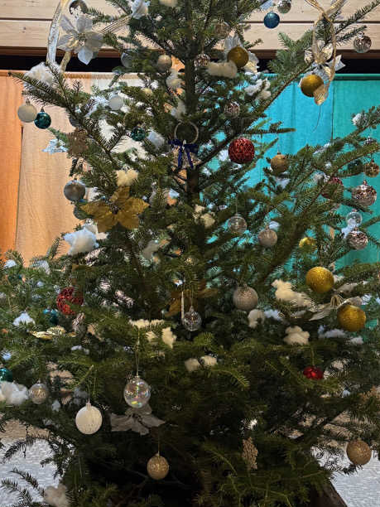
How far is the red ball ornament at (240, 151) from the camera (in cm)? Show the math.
Edge pixels: (241, 137), (241, 165)
Physical size: about 6.5 cm
Apparent size = 165 - 137 = 28 px
Focal length: about 660 px
Depth = focal length * physical size / apparent size = 660 * 6.5 / 28 = 153.2 cm
